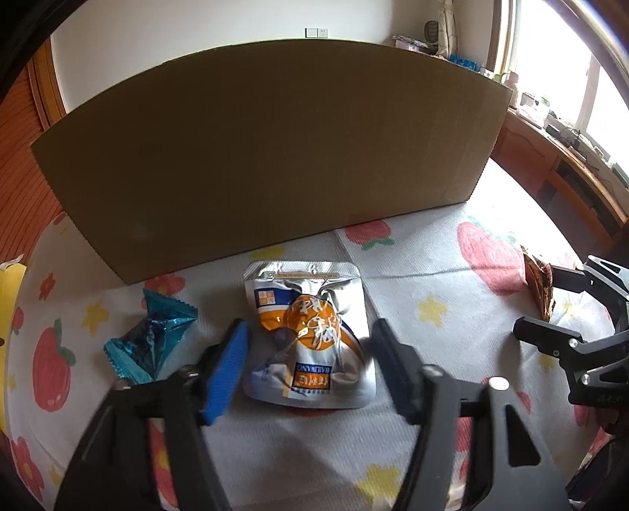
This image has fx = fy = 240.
### What is the distance between the teal candy wrapper at (x=151, y=342) and the tall brown cardboard box at (x=267, y=165), measured point to point in m? Format: JSON
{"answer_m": 0.110}

### Quick one: depth of the teal candy wrapper at (x=151, y=342) in m? Format: JSON
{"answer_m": 0.103}

### From the camera, how far is the spot at (x=423, y=74) in m? Format: JSON
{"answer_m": 0.086}

### what is distance of the tall brown cardboard box at (x=267, y=165) to the camera
Measure in m. Format: JSON
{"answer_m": 0.109}

### How much more depth does the spot at (x=227, y=187) have than the spot at (x=177, y=163) in m? Format: JSON
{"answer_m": 0.021}

